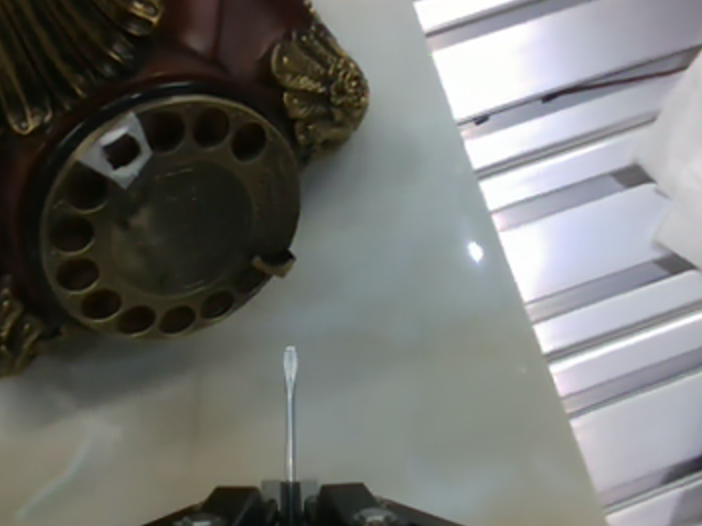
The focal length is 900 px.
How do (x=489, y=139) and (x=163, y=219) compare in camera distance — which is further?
(x=489, y=139)

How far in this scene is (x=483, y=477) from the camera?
1.184 ft

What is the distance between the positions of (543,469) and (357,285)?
0.340ft

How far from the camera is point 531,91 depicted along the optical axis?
1.242 feet

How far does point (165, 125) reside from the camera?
0.25m

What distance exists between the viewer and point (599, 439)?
0.37 m

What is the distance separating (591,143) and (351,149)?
10.1 cm

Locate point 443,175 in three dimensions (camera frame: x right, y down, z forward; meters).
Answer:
(0.037, -0.036, 0.369)

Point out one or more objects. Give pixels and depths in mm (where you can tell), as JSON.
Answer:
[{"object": "dial", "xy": [169, 213], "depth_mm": 261}, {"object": "thin metal pin", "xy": [291, 421]}]

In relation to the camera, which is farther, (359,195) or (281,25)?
(359,195)

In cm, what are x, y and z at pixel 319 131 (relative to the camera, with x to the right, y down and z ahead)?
(-1.1, -4.7, 32.0)

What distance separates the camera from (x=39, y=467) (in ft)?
1.11

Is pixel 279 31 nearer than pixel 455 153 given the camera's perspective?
Yes

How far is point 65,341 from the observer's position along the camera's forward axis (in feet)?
1.12

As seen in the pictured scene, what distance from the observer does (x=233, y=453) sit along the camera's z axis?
348 millimetres

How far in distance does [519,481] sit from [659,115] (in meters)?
0.16

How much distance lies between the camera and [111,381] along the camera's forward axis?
34.3cm

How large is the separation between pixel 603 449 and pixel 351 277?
0.12 m
